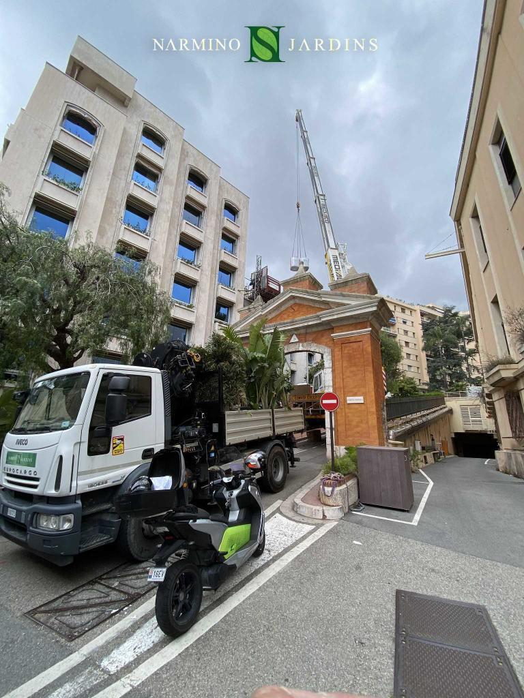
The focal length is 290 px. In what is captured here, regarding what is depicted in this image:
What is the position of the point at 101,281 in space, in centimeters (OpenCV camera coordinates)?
(-506, -212, 912)

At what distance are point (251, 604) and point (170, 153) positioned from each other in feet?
76.6

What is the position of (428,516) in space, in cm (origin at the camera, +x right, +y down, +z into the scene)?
(331, 332, 574)

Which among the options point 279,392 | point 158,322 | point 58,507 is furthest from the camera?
point 158,322

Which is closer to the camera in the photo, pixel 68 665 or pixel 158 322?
pixel 68 665

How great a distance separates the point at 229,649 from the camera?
241cm

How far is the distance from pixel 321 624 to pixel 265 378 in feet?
20.5

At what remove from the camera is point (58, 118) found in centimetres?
1455

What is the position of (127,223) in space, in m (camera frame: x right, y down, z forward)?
(-7.58, -7.08, 16.36)

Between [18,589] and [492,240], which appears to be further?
[492,240]

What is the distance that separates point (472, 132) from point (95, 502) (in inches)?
699

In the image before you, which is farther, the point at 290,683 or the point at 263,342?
the point at 263,342

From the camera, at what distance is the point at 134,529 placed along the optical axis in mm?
3752

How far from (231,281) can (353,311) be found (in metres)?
13.5

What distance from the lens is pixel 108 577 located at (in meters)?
3.57

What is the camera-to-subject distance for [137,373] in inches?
177

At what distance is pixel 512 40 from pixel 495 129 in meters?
2.57

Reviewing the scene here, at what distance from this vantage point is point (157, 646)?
2.46 meters

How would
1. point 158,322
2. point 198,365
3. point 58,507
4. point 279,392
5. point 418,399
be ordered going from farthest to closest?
point 418,399
point 158,322
point 279,392
point 198,365
point 58,507

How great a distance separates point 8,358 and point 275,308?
31.5ft

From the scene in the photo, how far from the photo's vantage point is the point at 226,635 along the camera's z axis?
8.40 feet

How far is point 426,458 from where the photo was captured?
49.6 ft

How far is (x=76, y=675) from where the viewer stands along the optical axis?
2207mm
